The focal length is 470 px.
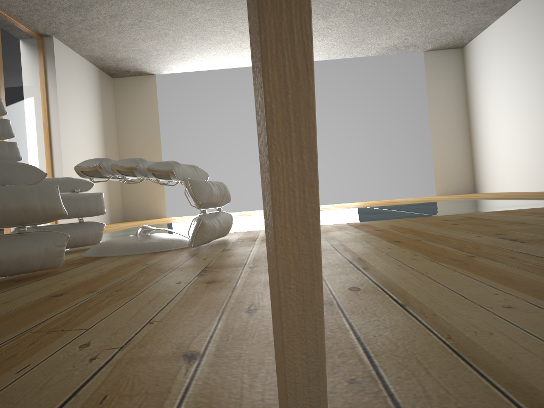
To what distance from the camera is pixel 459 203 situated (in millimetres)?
4340

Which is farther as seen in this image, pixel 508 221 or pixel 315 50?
pixel 315 50

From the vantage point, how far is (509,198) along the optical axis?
4514 mm

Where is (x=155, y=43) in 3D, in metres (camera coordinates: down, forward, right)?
(-2.02, 6.52, -1.61)

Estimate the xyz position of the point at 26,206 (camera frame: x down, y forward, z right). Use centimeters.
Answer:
(5, 148, -77)

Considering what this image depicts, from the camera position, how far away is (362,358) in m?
0.54

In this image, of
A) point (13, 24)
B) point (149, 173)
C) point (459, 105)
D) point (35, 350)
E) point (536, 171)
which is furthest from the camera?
point (459, 105)

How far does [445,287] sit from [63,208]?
1.27 m

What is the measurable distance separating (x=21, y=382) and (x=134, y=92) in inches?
314

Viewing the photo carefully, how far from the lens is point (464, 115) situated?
792 centimetres

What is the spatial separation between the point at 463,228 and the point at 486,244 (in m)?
0.58

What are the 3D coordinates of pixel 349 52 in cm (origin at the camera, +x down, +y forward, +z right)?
(-223, 768, 126)

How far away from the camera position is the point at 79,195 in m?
2.46

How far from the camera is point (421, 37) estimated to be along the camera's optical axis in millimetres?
7183

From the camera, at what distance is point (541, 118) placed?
577cm

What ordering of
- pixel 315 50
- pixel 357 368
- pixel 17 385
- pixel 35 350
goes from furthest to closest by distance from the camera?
pixel 315 50
pixel 35 350
pixel 17 385
pixel 357 368

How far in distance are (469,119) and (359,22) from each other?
2.85 m

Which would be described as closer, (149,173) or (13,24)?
(149,173)

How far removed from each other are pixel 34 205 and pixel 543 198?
4.02 m

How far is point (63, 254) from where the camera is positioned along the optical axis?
159cm

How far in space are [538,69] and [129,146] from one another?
6.16 m

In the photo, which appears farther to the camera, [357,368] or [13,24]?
[13,24]

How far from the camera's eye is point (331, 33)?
21.9 feet
